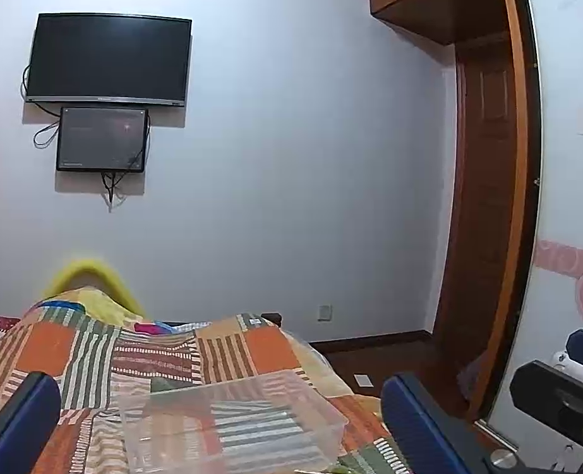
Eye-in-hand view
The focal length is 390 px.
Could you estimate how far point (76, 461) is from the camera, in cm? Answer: Approximately 38.5 centimetres
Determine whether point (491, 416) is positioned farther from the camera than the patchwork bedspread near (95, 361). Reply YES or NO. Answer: YES
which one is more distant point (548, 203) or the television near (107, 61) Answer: The television near (107, 61)
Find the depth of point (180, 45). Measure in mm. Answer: Approximately 1557 millimetres
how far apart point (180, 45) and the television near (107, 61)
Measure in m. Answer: Approximately 0.335 metres
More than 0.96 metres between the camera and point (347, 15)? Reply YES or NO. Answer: YES
